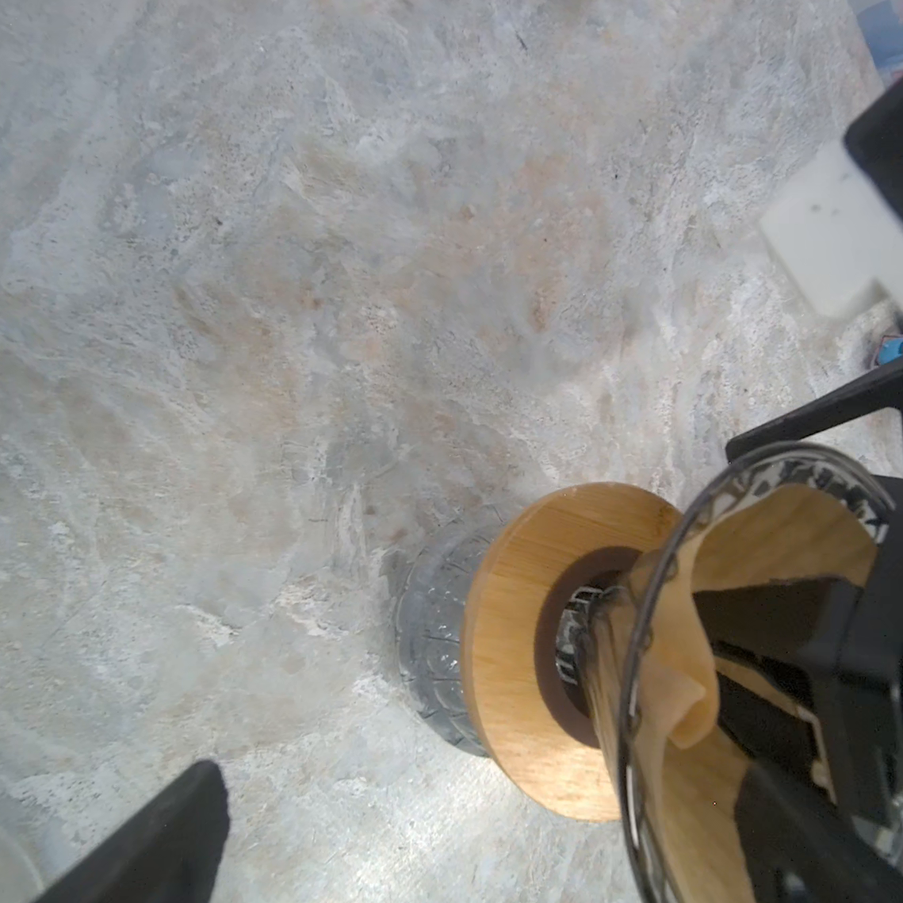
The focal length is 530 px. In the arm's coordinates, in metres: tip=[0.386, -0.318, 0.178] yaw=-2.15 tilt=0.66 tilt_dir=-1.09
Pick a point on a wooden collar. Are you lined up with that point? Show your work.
Wooden collar: pixel (522, 654)
Spot straight below the gripper: (357, 636)
Offset right in the image ≈ 0.034 m
Offset up in the image ≈ 0.009 m, ignoring height (the point only appears below the landing spot because of the viewpoint)
Image right, in the arm's axes = (cos(yaw), sin(yaw)) = (cos(-2.15), sin(-2.15)) = (-0.547, -0.837)
Image up, in the arm's axes = (-sin(yaw), cos(yaw)) = (0.837, -0.547)
Move = offset right · image right + offset up · image up = 0.034 · (-0.547, -0.837) + 0.009 · (0.837, -0.547) = (-0.011, -0.033) m
Goal = tip + move = (0.386, -0.318) + (-0.011, -0.033) = (0.375, -0.351) m
Distance to move = √((-0.011)² + (-0.033)²) = 0.035 m
Lined up (within 0.02 m)? 0.035 ≥ 0.02, so no
